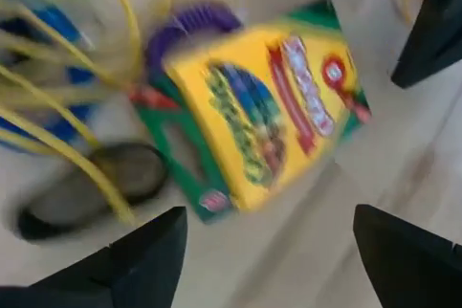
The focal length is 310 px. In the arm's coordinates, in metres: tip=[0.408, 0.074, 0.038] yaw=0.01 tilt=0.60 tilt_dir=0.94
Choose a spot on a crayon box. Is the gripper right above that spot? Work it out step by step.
Crayon box: at (251, 114)
Spot straight below the gripper: (225, 218)
Gap right in the picture ≈ 0.003 m
Gap up in the picture ≈ 0.050 m
Picture right, in the arm's axes = (cos(yaw), sin(yaw)) = (cos(0.01), sin(0.01)) = (1.000, 0.010)
Picture up, in the arm's axes = (-sin(yaw), cos(yaw)) = (-0.010, 1.000)
Move = gap right · picture right + gap up · picture up = 0.003 · (1.000, 0.010) + 0.050 · (-0.010, 1.000) = (0.003, 0.050) m
New position = tip + move = (0.408, 0.074) + (0.003, 0.050) = (0.411, 0.124) m
Length of the move = √(0.003² + 0.050²) = 0.050 m
Lined up (within 0.02 m)? 0.050 ≥ 0.02, so no
